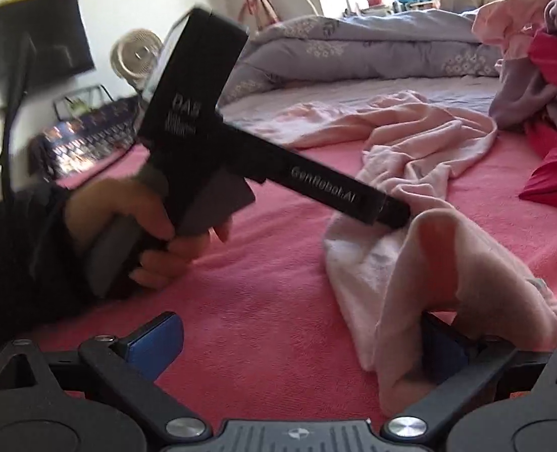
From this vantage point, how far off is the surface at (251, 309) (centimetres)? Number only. 20.2
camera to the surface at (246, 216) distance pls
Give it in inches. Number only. 13.2
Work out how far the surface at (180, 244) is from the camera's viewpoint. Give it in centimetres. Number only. 23.1
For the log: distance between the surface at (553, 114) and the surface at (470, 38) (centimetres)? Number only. 65.5
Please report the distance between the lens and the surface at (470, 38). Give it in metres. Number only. 0.811
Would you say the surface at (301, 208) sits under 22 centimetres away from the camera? No
